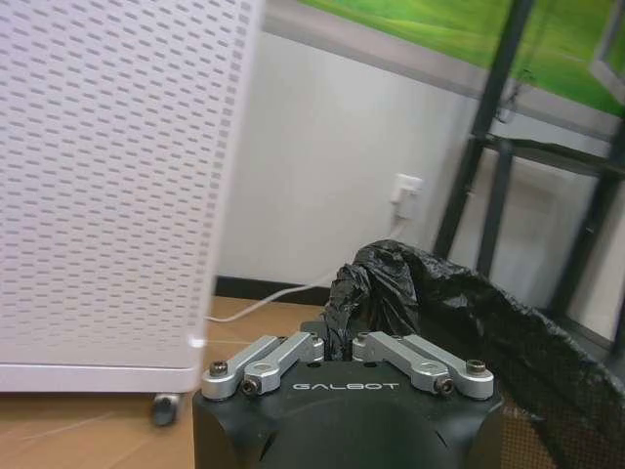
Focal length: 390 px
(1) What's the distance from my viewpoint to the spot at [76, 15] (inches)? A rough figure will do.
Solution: Close to 16in.
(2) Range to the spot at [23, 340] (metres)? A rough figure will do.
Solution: That's 0.50m.
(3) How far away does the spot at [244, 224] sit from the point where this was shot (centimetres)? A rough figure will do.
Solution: I'd estimate 103cm.
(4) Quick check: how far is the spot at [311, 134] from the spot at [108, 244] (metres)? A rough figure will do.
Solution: Somewhere around 0.64m.
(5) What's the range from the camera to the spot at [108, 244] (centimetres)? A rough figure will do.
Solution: 50cm.
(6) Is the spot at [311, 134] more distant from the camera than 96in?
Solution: Nope
